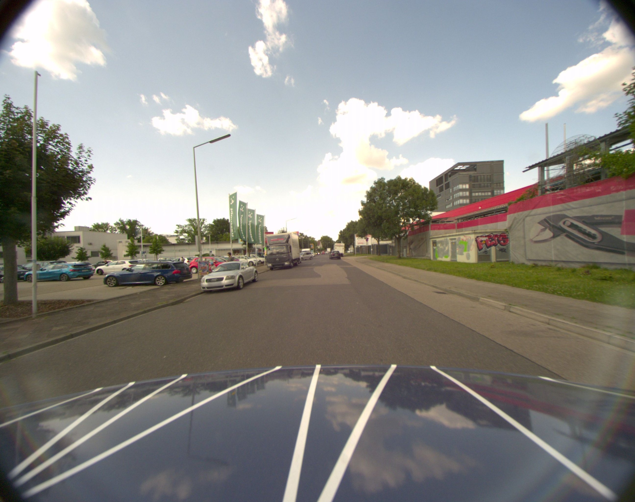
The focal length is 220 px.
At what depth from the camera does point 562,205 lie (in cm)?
1136

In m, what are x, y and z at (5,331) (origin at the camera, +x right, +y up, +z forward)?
(-8.02, -2.00, 5.71)

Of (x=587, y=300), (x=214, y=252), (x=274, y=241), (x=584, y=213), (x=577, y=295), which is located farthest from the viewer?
(x=214, y=252)

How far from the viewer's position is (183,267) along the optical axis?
13.4 metres

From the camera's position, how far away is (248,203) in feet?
76.6

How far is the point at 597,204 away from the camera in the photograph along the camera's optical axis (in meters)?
9.89

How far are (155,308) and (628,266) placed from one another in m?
18.5

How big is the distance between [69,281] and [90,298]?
12.1 m

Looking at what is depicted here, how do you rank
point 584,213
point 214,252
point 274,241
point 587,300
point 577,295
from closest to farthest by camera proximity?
1. point 587,300
2. point 577,295
3. point 584,213
4. point 274,241
5. point 214,252

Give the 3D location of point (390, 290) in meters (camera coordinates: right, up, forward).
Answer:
(3.13, -1.63, 9.73)

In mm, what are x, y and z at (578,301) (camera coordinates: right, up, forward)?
(7316, -1351, 6292)

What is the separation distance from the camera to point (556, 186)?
11.6m

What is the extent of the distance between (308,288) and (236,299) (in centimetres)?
315

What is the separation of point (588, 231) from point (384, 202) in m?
17.6

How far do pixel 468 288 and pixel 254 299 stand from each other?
8904 mm

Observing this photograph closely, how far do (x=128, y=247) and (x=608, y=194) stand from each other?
7738cm

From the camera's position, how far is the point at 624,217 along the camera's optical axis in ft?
29.6

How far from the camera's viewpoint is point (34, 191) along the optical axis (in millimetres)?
7842

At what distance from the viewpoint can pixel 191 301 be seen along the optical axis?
947cm

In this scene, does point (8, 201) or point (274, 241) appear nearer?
point (8, 201)

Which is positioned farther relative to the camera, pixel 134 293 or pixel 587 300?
pixel 134 293

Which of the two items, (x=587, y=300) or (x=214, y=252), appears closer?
(x=587, y=300)

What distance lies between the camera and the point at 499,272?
12630 millimetres
